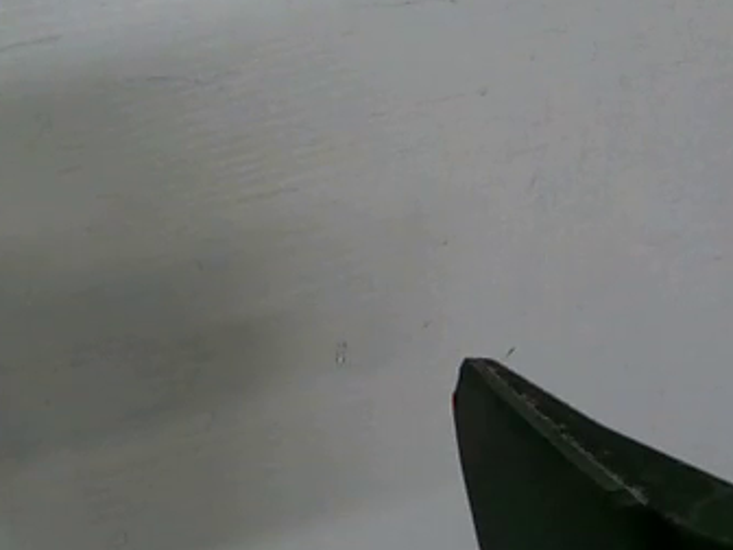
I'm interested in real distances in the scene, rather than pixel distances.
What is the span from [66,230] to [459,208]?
0.10 m

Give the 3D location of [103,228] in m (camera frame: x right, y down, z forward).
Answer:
(-0.061, -0.011, 0.194)

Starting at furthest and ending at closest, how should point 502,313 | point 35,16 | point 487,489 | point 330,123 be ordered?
point 502,313 → point 330,123 → point 35,16 → point 487,489

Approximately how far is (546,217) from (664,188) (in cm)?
3.7

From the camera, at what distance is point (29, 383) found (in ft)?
0.66

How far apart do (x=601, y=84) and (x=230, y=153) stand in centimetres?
9.9

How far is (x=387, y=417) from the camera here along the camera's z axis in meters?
0.25

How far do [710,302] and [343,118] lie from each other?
0.14 meters

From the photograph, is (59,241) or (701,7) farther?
(701,7)

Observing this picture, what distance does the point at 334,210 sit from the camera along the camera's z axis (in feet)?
0.71

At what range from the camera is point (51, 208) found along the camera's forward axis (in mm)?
187

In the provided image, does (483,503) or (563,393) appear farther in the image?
(563,393)

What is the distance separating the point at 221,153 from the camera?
0.20 m

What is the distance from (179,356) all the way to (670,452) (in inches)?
6.77

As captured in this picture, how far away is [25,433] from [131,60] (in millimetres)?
96

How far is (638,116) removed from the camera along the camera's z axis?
9.42 inches

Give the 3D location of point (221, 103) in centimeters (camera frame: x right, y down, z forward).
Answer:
(-3.3, -3.9, 19.4)

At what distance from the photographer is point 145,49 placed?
0.599ft

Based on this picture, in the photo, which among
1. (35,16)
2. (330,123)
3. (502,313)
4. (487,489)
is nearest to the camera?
(487,489)

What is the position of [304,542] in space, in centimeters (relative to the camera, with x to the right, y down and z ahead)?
(-1.9, 7.9, 25.2)

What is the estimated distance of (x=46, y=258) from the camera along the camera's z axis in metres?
0.19

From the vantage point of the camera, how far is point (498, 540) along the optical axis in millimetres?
128

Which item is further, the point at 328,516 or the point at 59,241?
the point at 328,516
